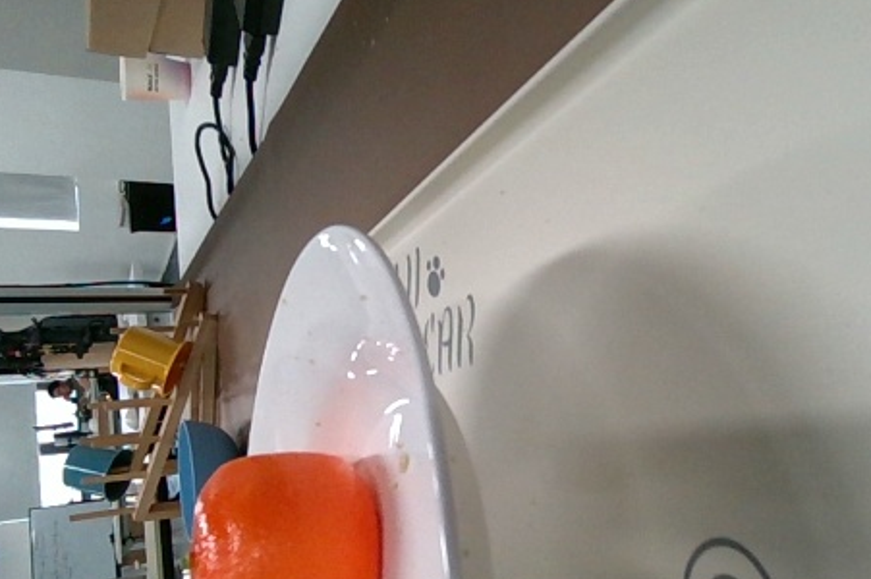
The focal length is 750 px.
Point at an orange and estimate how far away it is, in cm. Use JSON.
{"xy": [288, 522], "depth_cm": 22.3}
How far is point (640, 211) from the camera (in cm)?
22.6
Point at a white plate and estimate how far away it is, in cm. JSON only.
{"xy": [344, 386], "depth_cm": 25.8}
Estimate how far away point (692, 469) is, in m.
0.212
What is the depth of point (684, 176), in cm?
21.0
